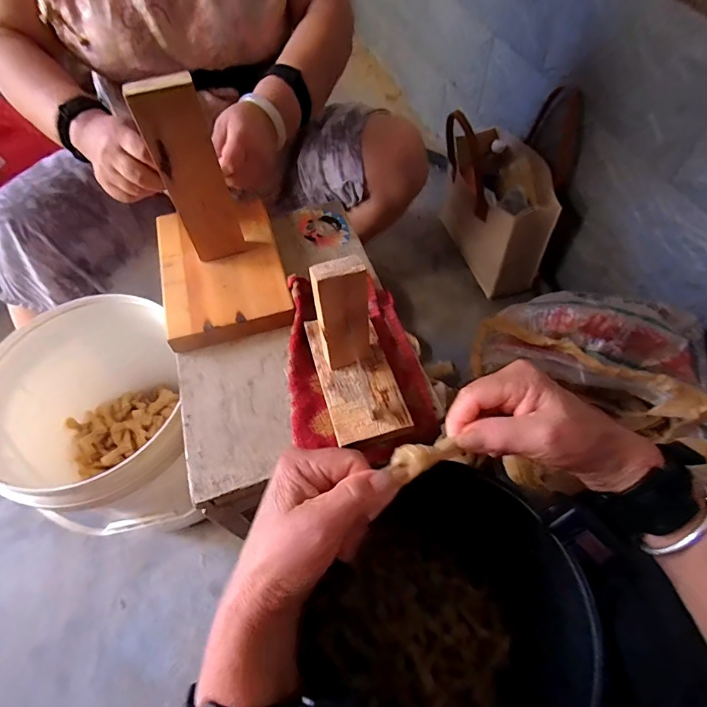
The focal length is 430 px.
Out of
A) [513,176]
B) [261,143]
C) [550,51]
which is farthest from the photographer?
[513,176]

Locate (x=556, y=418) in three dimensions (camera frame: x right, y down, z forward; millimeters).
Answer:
(128, 41, 269)

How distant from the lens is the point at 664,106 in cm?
68.9

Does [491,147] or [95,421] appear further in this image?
[491,147]

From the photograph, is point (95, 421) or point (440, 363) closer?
point (95, 421)

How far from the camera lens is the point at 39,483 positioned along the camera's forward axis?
0.626m

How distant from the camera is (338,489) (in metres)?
0.240

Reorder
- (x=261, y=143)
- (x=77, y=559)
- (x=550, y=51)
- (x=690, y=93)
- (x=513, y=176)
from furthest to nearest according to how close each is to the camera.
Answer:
(x=513, y=176), (x=550, y=51), (x=77, y=559), (x=690, y=93), (x=261, y=143)

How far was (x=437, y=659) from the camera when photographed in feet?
1.827

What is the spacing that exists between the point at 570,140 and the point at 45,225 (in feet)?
3.248

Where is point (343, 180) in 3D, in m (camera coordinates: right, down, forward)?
(-0.018, -0.293, 0.721)

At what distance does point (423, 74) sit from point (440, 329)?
961 mm

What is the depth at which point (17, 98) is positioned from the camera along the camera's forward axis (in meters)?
0.566

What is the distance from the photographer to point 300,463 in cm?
26.1

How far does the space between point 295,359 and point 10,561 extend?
0.762 meters

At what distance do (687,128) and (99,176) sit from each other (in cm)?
85.5

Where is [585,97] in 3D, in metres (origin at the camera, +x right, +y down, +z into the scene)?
(0.446, -0.493, 0.820)

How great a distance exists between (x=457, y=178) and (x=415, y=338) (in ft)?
1.259

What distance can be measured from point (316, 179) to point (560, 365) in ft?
1.696

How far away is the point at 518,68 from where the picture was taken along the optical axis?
3.256 feet

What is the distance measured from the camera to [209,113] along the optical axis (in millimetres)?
632

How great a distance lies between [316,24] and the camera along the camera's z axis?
1.922 ft

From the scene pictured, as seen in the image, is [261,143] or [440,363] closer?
[261,143]
